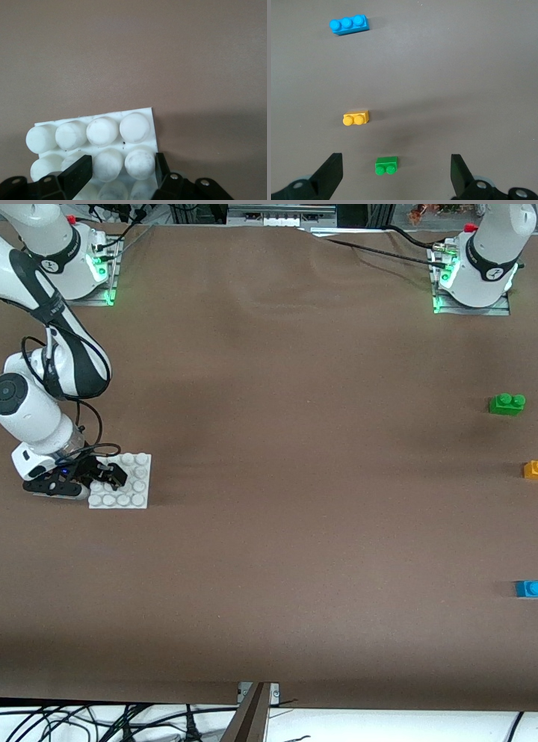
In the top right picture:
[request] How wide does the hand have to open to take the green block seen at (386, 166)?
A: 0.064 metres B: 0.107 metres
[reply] A
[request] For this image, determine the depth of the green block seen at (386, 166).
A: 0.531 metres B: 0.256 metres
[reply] A
